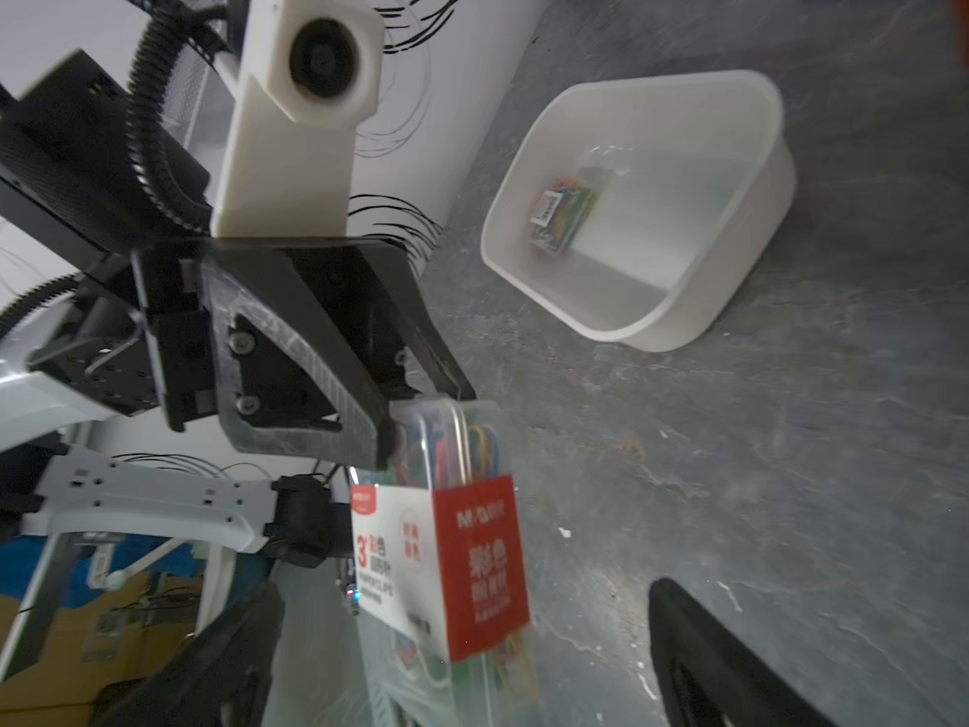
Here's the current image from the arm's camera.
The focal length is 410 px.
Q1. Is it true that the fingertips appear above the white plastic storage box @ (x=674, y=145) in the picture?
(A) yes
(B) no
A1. B

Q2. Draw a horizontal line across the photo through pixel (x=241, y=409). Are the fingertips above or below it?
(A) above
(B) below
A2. B

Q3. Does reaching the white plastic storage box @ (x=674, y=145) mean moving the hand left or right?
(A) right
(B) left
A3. A

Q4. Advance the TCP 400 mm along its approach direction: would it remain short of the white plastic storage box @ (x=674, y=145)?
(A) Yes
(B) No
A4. B

